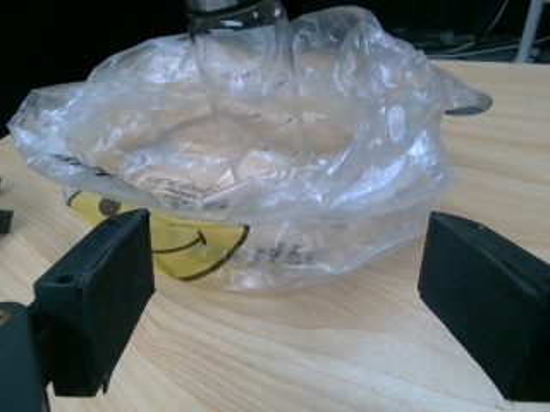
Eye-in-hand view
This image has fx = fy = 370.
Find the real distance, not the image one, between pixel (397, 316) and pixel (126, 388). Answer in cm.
15.9 cm

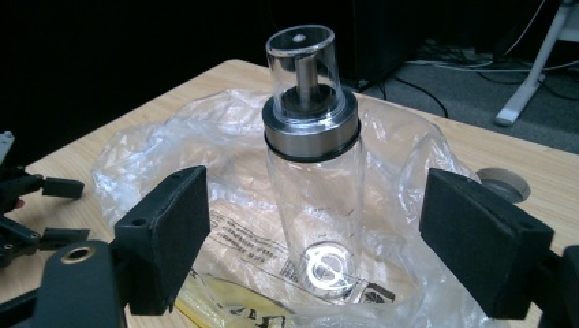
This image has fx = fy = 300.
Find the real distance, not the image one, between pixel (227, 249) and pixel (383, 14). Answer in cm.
143.6 cm

